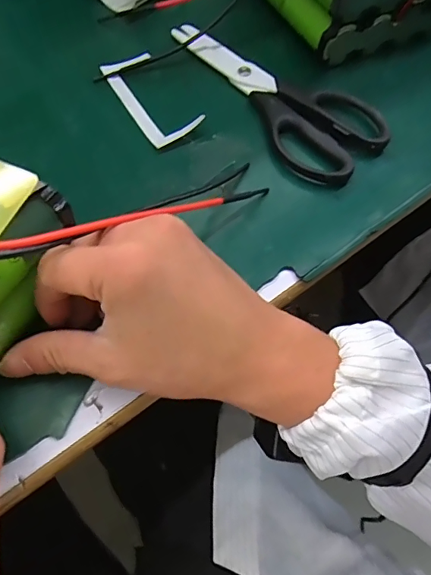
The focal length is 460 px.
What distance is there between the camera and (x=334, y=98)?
0.341m

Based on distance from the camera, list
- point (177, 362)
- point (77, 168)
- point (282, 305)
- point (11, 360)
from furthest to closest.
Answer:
point (77, 168) → point (282, 305) → point (11, 360) → point (177, 362)

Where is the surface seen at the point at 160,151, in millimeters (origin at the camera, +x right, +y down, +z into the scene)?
(-38, -94, 315)

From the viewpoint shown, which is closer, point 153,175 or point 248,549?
point 153,175

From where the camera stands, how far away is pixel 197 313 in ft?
0.631

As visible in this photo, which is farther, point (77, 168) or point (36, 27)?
point (36, 27)

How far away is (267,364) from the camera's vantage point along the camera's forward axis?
0.675ft

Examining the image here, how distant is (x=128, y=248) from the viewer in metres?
0.185

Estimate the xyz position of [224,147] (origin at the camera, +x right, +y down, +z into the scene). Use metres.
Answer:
(0.007, -0.099, 0.323)

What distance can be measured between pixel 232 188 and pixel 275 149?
0.044m

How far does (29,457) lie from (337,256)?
205mm

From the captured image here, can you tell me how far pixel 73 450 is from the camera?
0.224 m

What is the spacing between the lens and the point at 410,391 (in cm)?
21.1

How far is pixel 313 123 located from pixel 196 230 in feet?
0.392

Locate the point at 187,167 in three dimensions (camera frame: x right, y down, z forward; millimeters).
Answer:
(-19, -82, 313)

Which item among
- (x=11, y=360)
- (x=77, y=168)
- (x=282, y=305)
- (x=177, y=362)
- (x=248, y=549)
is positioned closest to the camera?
(x=177, y=362)

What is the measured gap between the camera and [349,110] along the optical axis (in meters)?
0.338

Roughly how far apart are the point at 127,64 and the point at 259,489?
13.99 inches

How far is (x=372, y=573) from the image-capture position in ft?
1.097

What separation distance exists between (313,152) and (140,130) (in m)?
0.122

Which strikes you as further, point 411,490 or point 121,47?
point 121,47

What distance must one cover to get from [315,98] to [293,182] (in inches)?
2.99

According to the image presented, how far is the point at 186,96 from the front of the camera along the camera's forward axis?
342mm
